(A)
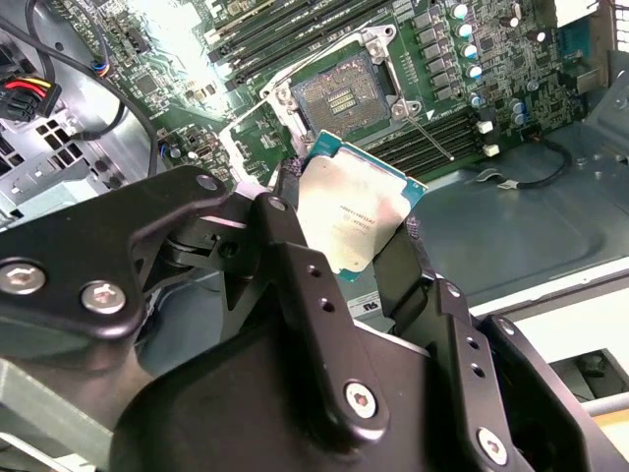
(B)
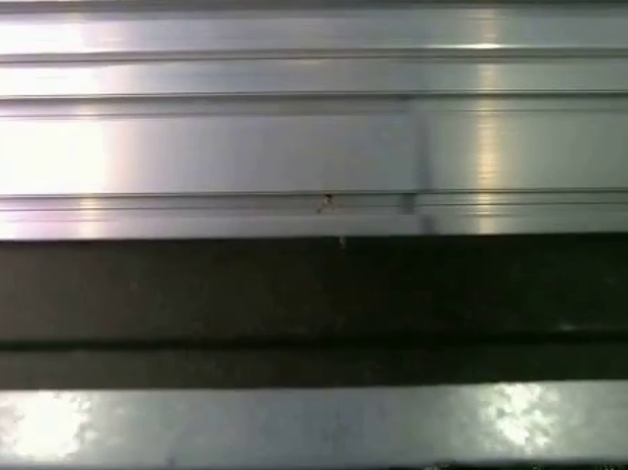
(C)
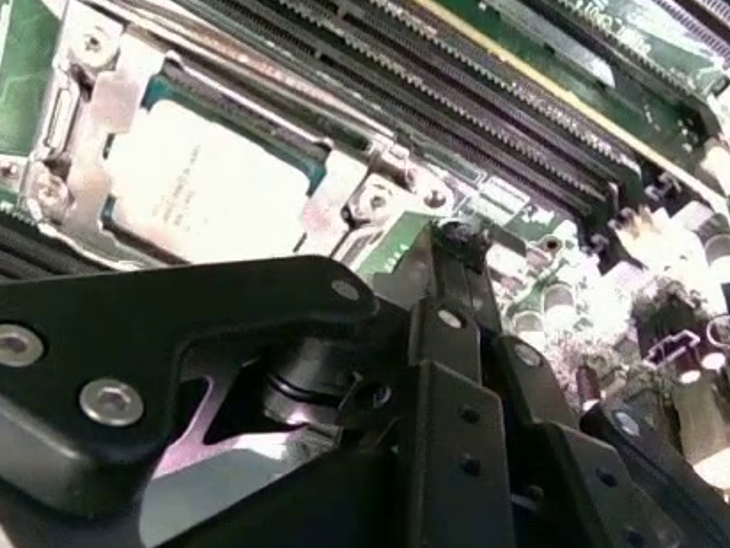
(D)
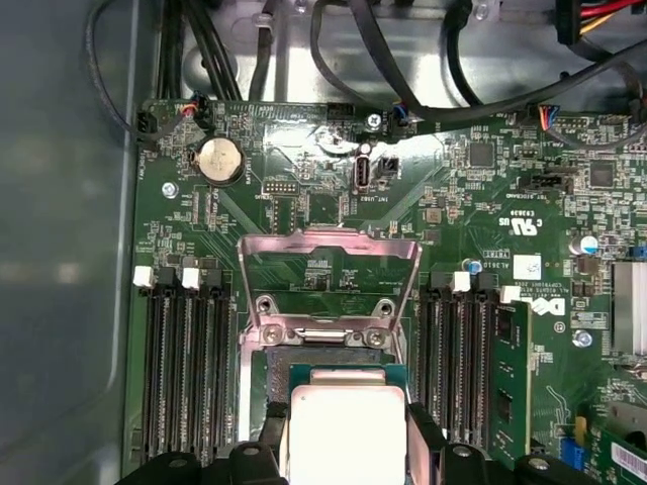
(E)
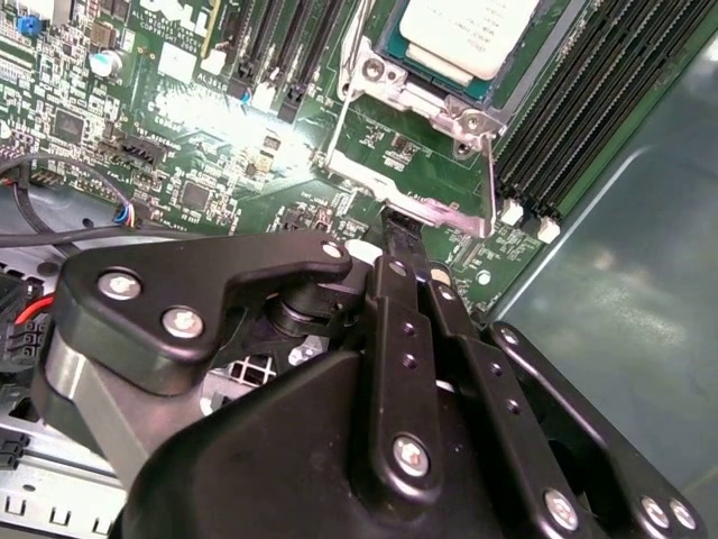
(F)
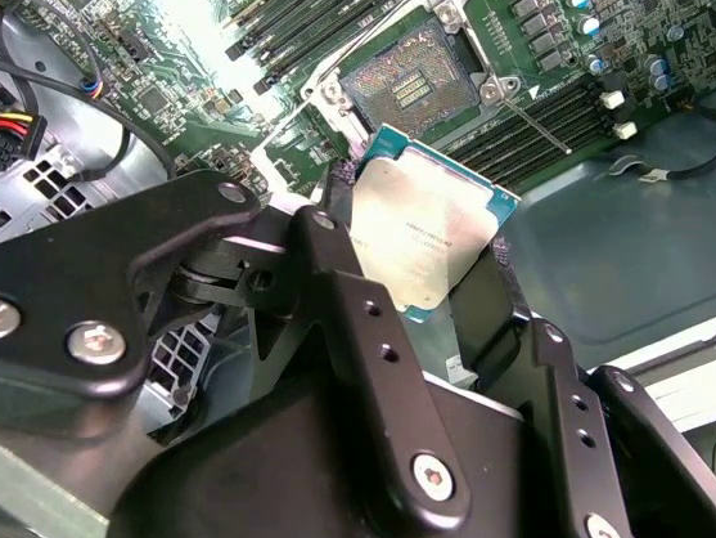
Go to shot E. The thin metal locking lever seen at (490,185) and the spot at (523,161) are 21 mm apart.
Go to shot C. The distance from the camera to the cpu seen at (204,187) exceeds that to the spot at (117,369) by 90 mm.
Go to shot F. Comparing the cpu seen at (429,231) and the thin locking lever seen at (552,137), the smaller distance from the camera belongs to the cpu.
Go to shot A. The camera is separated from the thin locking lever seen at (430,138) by 297 mm.
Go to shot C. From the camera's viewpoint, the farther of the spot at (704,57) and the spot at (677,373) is the spot at (677,373).
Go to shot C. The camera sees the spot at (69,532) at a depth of 70 mm.
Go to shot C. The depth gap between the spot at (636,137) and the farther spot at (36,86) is 49 mm.
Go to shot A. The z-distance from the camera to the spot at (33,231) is 67 mm.
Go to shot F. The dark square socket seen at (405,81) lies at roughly 269 mm from the camera.
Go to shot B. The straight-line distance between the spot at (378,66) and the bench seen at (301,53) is 31 mm.
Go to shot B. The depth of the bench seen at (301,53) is 214 mm.
